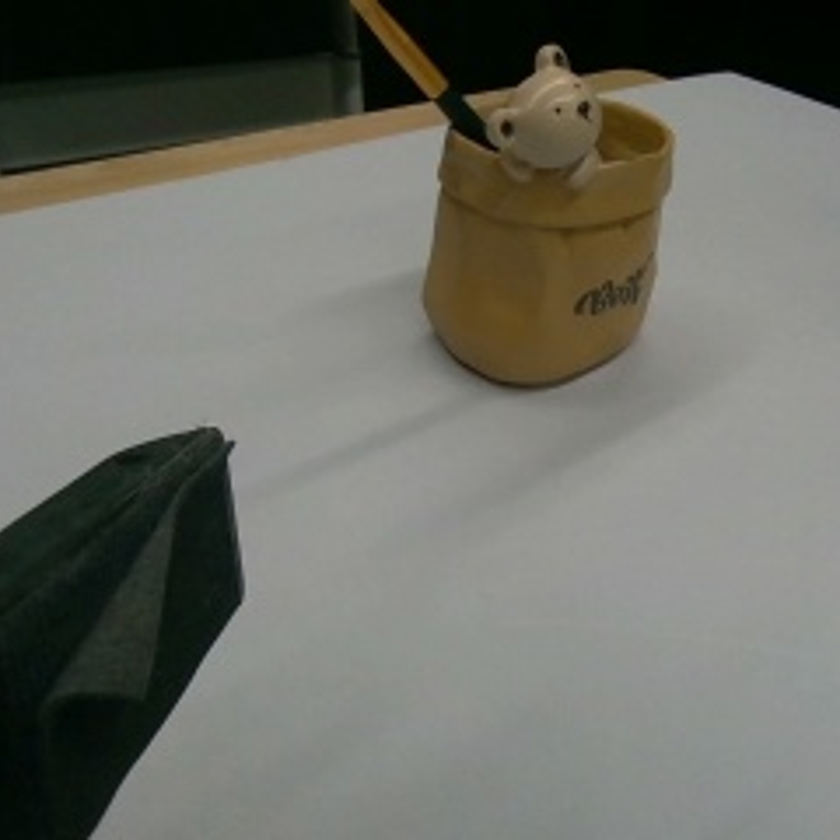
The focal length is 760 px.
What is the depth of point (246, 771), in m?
0.156
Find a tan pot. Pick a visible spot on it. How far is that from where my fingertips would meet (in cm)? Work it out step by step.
Where the fingertips would meet: pixel (598, 471), depth: about 11.4 cm
Tan pot: pixel (540, 278), depth: about 23.9 cm
Forward = object depth - fingertip depth = 23.9 - 11.4 = 12.5 cm
Right of the fingertips: about -0.7 cm
Down from the fingertips: about -5.2 cm
Straight-line distance = sqrt(forward^2 + right^2 + down^2) = sqrt(12.5^2 + (-0.7)^2 + (-5.2)^2) = 13.6 cm
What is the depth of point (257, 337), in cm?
27.9
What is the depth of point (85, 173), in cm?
42.3
